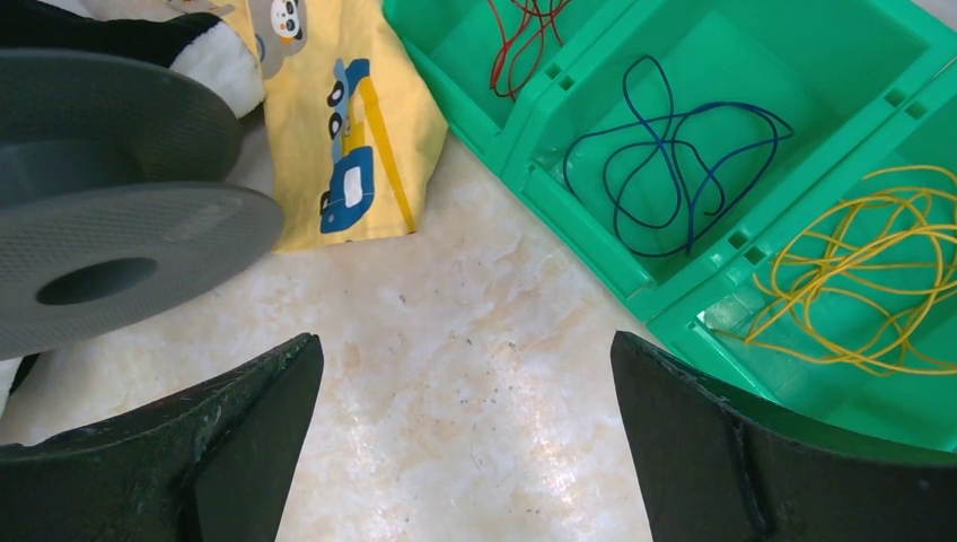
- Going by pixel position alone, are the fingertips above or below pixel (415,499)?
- In the camera image, the fingertips are above pixel (415,499).
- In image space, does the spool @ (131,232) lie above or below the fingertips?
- In the picture, the spool @ (131,232) is above the fingertips.
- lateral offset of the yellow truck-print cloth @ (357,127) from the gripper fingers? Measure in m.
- It comes to 0.070 metres left.
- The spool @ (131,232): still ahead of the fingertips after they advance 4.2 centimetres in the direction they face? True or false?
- true
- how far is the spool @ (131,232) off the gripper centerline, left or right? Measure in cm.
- Estimate: 15.8 centimetres left.
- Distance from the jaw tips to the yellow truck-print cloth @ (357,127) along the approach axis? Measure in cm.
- I'd say 18.0 centimetres.
